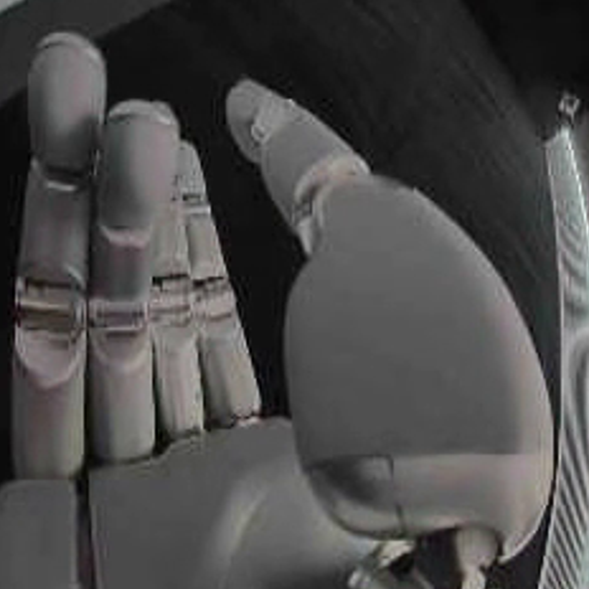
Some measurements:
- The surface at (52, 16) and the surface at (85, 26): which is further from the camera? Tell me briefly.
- Farther: the surface at (85, 26)
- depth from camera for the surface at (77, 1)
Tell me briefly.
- I'd estimate 14.5 cm.
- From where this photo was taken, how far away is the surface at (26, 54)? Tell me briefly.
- The depth is 13.7 cm.
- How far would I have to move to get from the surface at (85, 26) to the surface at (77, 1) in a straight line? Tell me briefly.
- Best guess: 2.2 cm.
